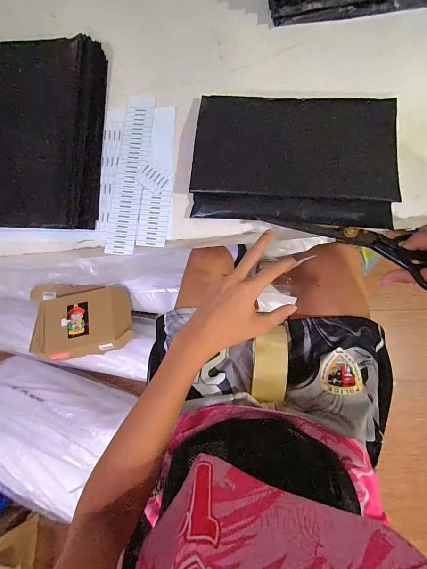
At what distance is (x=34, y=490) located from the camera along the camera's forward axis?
1069 millimetres

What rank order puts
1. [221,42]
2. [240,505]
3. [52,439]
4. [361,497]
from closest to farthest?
[240,505], [361,497], [221,42], [52,439]

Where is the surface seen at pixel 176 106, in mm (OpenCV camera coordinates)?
(-57, -276, 429)

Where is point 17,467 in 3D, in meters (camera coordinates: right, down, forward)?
(-0.775, 0.725, 1.096)

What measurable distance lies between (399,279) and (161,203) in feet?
1.12

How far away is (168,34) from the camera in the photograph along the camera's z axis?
17.46 inches

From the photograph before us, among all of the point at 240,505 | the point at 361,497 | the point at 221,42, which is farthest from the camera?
the point at 221,42

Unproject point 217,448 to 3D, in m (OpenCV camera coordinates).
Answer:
(0.005, 0.234, 0.395)

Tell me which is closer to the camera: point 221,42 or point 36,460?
point 221,42

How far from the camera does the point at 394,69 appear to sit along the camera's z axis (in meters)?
0.40

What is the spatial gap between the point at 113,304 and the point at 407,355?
1295mm

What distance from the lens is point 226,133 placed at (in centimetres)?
40.0

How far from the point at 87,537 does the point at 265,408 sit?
0.25 meters

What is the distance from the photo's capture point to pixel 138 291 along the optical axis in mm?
1095

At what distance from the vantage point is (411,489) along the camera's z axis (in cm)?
116.7

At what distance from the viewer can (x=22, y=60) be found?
386mm

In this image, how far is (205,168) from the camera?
15.47 inches

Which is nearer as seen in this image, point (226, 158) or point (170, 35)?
point (226, 158)

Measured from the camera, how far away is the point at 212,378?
0.43 metres

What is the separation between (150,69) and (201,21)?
0.11m

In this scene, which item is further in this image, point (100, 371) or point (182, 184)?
point (100, 371)

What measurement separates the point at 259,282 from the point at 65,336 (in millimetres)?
914

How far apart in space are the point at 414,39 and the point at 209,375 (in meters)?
0.58
